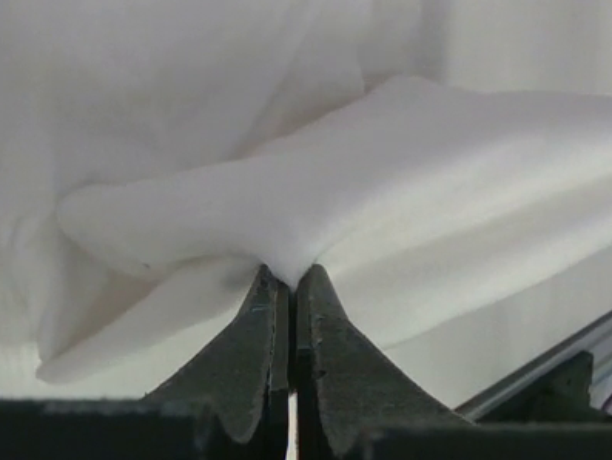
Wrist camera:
For this image, determine the depth of point (600, 459). (in cm)
3.3
Quick one: depth of point (392, 57)? (in cm)
39.0
How far is point (600, 459) from point (527, 23)? (in cm)
49.6
depth of point (548, 281)
(in cm)
58.3
Point (527, 23) — depth? (in cm)
47.9
